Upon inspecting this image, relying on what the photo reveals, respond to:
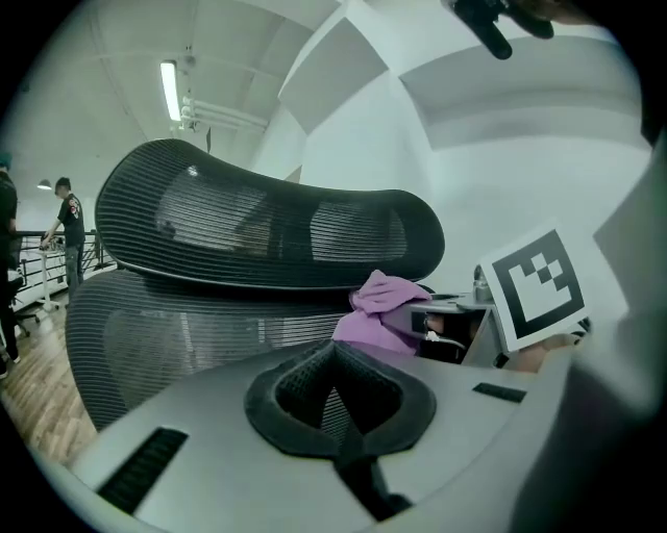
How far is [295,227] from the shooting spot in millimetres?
148

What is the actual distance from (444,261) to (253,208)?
16.06 inches

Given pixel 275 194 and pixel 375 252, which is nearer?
pixel 275 194

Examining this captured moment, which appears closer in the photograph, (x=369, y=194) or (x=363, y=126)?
(x=369, y=194)

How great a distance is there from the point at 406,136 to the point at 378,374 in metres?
0.40

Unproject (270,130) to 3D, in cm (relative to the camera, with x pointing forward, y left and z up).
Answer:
(148.0, 75.4, 162.2)

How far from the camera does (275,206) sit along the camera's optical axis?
0.14 meters

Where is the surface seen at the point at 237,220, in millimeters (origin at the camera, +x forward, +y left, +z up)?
(129, 88, 41)

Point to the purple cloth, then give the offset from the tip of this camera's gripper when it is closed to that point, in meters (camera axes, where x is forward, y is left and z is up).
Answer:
(380,311), offset (0.036, -0.039, 0.007)

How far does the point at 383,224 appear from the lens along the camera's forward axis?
7.26 inches

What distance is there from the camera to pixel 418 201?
0.20 meters

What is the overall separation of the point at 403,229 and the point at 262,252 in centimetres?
17.5

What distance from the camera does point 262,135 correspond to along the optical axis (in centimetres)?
189.5

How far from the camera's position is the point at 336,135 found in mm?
391

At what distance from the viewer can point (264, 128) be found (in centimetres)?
181.1

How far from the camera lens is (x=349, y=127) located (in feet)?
1.12

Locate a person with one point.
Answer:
(72, 225)

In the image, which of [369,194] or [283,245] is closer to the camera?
[283,245]

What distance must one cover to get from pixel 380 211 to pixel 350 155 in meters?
0.25
